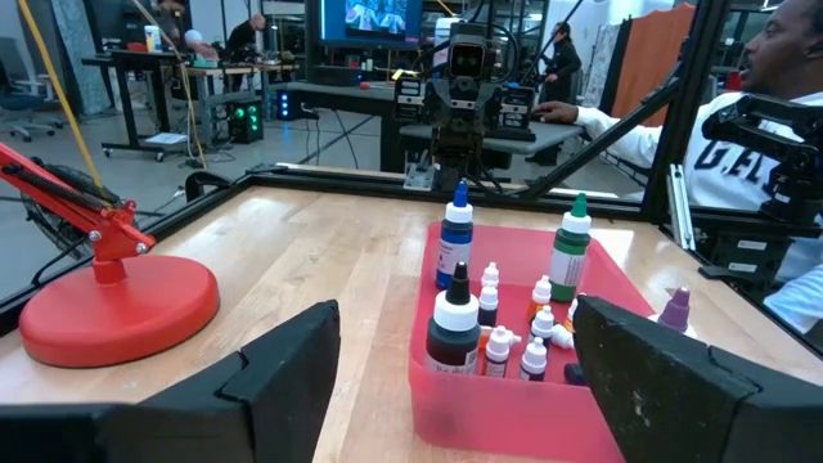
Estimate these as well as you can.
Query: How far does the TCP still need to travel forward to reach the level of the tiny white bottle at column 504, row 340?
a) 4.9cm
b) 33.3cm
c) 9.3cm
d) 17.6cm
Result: d)
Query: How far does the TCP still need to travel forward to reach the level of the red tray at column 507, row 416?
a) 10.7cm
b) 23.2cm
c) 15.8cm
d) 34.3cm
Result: a)
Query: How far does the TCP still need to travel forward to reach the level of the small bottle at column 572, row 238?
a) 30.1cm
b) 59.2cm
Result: a)
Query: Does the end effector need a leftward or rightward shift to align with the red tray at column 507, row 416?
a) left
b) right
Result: b)
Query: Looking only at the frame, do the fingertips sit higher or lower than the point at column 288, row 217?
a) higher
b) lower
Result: b)
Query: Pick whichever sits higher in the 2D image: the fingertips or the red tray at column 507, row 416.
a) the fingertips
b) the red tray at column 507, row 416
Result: a)
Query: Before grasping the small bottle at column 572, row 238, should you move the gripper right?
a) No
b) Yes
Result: b)
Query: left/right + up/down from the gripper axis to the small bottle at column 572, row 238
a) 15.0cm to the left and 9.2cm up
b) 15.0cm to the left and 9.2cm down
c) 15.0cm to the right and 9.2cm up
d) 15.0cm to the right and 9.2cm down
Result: d)
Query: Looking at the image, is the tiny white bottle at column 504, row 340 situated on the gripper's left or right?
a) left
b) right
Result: b)
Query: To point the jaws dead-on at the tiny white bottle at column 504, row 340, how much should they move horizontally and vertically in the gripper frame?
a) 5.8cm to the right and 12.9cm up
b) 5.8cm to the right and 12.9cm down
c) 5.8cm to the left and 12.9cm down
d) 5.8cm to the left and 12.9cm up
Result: b)
